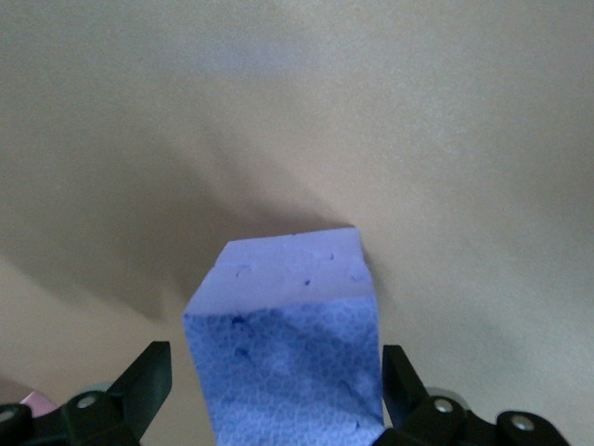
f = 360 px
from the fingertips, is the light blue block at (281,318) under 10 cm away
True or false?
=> true
